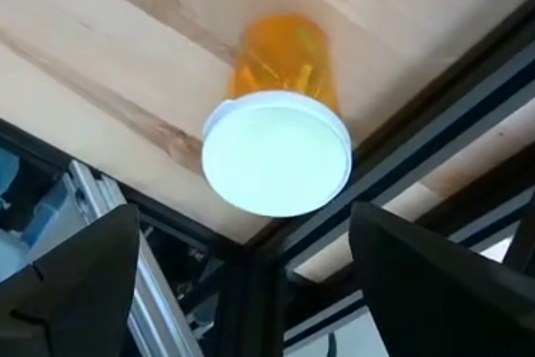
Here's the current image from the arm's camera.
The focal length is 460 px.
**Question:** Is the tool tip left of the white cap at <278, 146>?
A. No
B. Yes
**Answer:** B

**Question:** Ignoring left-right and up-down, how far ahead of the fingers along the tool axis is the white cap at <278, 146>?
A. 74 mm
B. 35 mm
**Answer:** B

